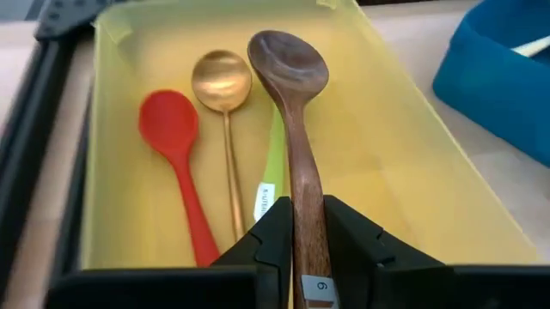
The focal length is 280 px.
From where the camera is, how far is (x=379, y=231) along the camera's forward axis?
75 mm

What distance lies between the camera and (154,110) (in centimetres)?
20.3

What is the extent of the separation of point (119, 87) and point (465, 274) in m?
0.22

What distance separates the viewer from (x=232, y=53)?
0.751ft

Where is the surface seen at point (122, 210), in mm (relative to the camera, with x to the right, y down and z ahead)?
(-93, 32, 166)

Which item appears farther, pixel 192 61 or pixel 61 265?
pixel 192 61

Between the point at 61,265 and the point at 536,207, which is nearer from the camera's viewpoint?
the point at 61,265

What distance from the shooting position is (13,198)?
180 millimetres

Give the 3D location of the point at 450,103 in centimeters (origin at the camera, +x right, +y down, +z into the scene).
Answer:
(14.5, -4.6, 23.1)

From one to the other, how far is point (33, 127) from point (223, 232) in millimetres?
164

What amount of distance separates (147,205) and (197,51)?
14.6 cm

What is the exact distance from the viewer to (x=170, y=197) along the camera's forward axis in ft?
0.62

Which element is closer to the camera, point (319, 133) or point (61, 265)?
point (61, 265)

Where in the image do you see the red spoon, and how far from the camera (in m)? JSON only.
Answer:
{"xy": [176, 154], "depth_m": 0.191}

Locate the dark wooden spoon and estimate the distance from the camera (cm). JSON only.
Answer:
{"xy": [296, 129], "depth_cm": 12.3}

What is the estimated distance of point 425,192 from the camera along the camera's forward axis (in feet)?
0.62

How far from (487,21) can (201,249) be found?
311 millimetres

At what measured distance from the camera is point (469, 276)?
35 millimetres

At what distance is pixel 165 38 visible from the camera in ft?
0.78
